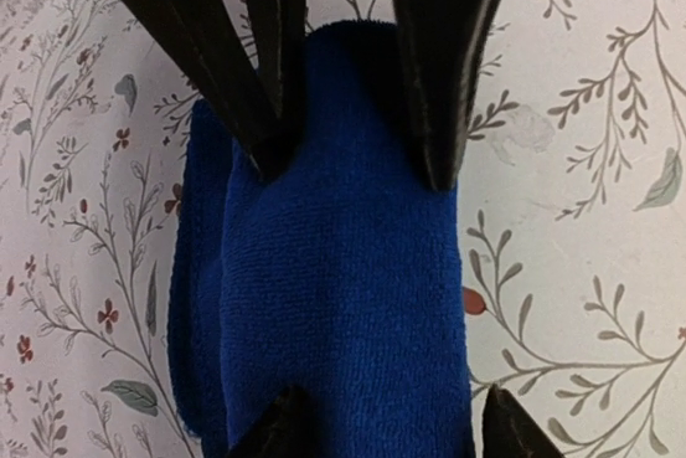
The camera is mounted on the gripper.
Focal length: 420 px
- How far should you strafe to line up with the blue towel at <315, 281>? Answer in centimeters.
- left by 1.7 cm
- Question for the scene: gripper goes 2 cm ahead in its facing direction — is the blue towel at <315, 281> still beyond it? (yes/no)
- no
- Check the wrist cam and decide if the hand goes up or down to aim at the blue towel at <315, 281>.
- up
